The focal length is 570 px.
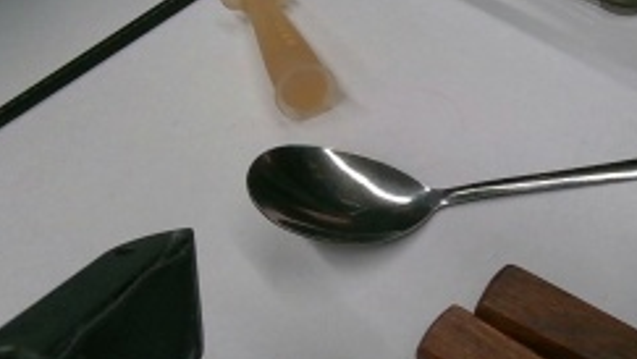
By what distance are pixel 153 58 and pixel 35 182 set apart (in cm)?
6.7

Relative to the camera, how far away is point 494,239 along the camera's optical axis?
14.7 cm

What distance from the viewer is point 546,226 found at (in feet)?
0.480

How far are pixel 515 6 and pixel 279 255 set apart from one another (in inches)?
5.25

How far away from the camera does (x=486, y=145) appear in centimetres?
17.0

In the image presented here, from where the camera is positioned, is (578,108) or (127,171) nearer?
(578,108)

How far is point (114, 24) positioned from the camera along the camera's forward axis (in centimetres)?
26.7

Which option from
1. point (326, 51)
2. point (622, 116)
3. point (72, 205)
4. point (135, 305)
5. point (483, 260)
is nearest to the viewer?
point (135, 305)

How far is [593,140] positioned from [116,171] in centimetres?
15.4

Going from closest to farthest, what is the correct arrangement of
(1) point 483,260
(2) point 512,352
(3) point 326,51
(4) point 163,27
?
1. (2) point 512,352
2. (1) point 483,260
3. (3) point 326,51
4. (4) point 163,27

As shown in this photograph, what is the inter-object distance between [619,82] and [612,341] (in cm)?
9.8

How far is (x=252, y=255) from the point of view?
6.46 inches

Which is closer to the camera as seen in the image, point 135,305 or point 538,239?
point 135,305

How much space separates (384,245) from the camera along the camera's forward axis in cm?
15.5

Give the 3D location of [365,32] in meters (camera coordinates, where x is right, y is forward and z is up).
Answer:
(0.019, 0.223, 0.057)

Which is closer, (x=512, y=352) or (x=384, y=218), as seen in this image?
(x=512, y=352)

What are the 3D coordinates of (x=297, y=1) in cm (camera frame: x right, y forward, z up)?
(-0.8, 24.9, 7.5)

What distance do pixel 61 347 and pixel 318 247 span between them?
4.15 inches

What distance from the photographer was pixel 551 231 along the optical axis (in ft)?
0.474

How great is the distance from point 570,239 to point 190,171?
12.0 centimetres

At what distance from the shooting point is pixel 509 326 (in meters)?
0.121

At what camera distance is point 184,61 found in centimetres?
23.7

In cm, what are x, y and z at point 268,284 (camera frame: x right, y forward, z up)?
(-1.3, 15.6, -2.8)
